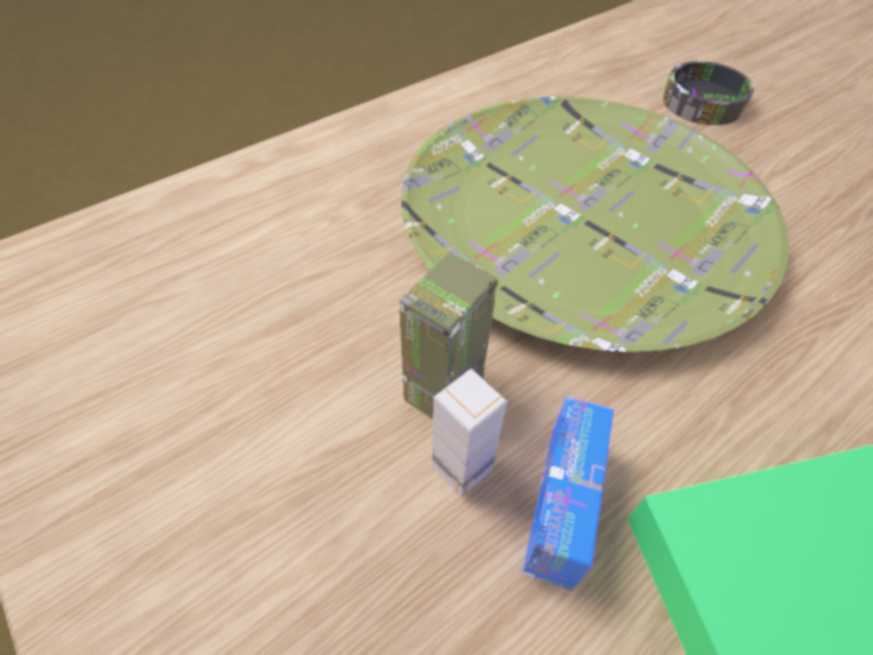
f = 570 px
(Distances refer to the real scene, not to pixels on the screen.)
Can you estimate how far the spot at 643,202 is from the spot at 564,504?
255mm
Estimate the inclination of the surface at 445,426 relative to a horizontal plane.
90 degrees
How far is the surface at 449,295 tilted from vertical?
90 degrees
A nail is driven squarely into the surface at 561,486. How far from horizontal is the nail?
90 degrees
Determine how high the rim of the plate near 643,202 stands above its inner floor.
16mm
